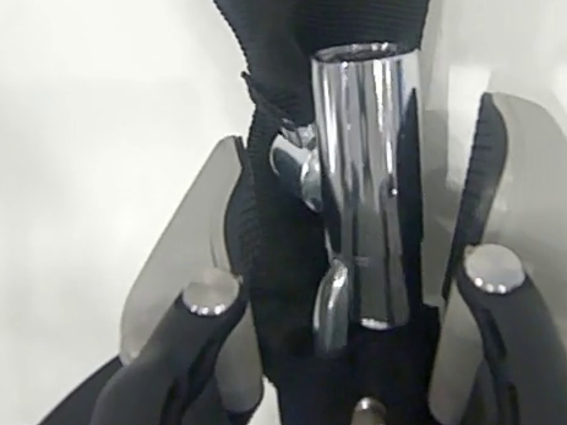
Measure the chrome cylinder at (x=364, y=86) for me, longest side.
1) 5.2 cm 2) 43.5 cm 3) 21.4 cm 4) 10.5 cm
1
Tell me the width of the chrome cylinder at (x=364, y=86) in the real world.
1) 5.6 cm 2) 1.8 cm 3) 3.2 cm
2
